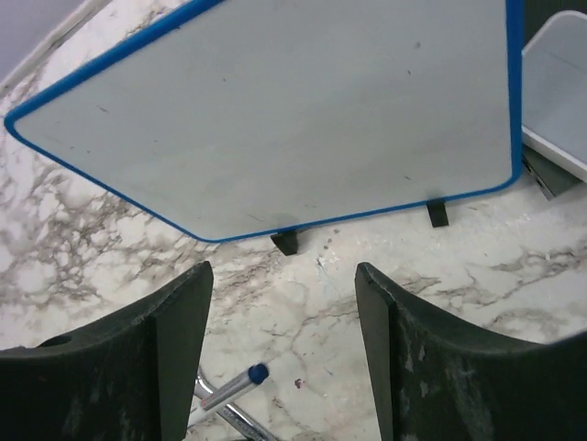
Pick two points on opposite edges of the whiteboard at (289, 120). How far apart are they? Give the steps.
Real size ≈ 31.1 cm
Edge pixels: (5, 120), (519, 120)
Apparent size = 519 - 5 = 514 px
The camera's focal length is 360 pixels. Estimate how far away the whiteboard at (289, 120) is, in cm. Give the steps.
Depth = focal length × real size / apparent size = 360 × 31.1 / 514 = 21.8 cm
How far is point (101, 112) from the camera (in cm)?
21.5
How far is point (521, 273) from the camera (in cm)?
27.3
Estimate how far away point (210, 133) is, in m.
0.228
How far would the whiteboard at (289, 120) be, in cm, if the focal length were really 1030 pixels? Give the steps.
Depth = focal length × real size / apparent size = 1030 × 31.1 / 514 = 62.3 cm
